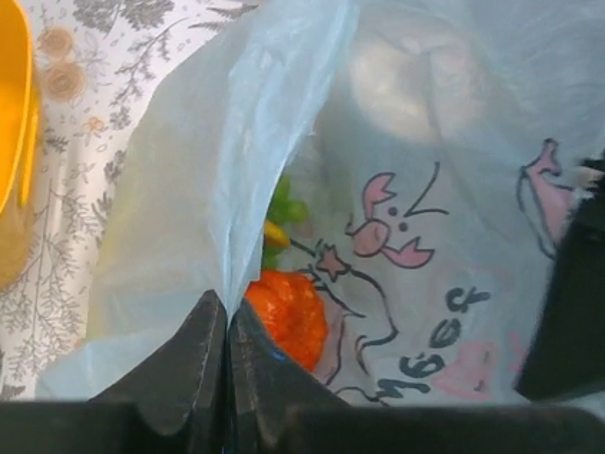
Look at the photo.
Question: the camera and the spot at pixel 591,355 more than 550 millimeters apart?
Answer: No.

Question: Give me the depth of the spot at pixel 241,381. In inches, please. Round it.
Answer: The depth is 3 inches.

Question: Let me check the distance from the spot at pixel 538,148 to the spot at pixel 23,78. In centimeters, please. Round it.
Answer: It comes to 37 centimeters.

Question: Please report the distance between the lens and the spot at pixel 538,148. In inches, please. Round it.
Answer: The depth is 11 inches.

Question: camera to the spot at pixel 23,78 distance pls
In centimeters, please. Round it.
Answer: About 42 centimeters from the camera.

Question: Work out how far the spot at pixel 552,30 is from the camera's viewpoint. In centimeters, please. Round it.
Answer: It's roughly 25 centimeters from the lens.

